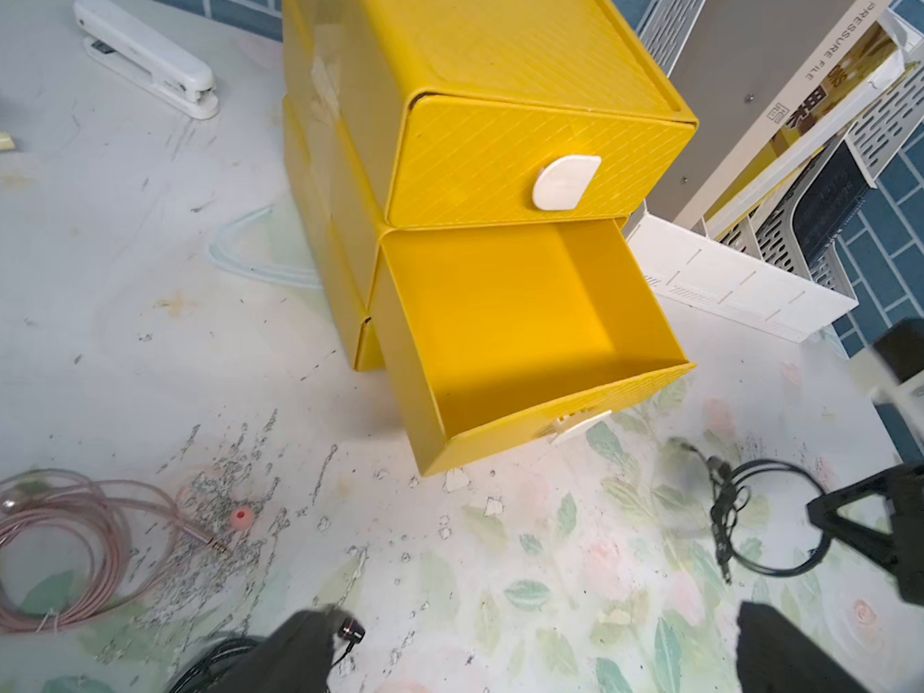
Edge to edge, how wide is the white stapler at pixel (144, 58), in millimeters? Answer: 46 mm
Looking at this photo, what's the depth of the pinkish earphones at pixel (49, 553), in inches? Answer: 9.3 in
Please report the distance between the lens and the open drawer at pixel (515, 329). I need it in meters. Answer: 0.323 m
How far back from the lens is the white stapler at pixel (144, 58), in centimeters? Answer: 37.0 cm
